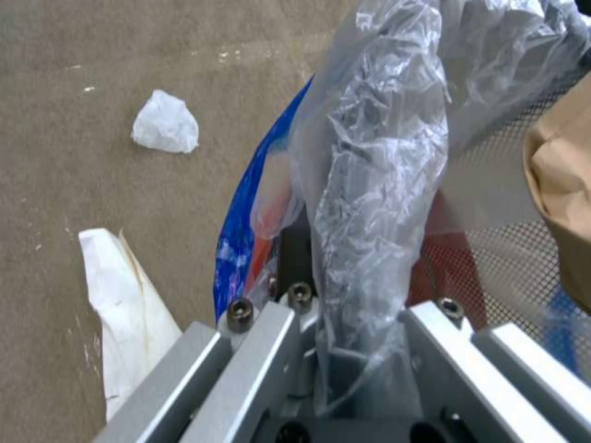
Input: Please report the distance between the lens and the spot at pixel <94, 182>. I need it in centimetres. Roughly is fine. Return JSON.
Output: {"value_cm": 46}
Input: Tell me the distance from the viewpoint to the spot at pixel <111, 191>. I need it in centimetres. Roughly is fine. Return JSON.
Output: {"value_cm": 47}
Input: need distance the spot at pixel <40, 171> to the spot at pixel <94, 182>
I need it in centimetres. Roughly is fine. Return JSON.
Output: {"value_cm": 7}
